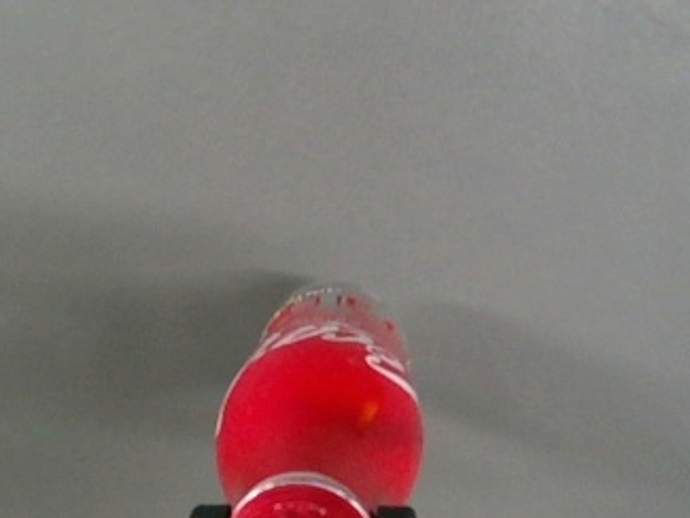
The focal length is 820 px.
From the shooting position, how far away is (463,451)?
1.302 feet

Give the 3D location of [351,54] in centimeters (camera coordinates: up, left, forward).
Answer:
(9.0, -0.3, 36.0)

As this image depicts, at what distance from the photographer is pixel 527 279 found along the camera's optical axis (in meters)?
0.378

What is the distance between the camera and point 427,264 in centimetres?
37.8

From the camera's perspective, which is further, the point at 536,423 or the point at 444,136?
the point at 536,423

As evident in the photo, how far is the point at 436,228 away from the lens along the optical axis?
37.5 cm

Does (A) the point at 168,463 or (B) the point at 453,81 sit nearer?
(B) the point at 453,81

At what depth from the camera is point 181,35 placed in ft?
1.183

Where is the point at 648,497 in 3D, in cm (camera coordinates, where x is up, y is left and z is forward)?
(-11.8, -14.9, 39.9)

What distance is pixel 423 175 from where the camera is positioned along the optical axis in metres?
0.370

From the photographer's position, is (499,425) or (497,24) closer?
(497,24)

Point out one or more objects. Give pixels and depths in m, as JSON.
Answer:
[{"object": "coke bottle", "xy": [315, 432], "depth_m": 0.180}]

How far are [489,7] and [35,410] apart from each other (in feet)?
0.939

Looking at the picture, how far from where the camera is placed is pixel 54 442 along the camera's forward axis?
40.4 cm

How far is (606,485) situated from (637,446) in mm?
25

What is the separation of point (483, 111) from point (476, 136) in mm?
11

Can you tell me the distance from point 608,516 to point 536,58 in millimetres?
225

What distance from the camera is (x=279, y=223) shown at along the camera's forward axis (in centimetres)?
37.7
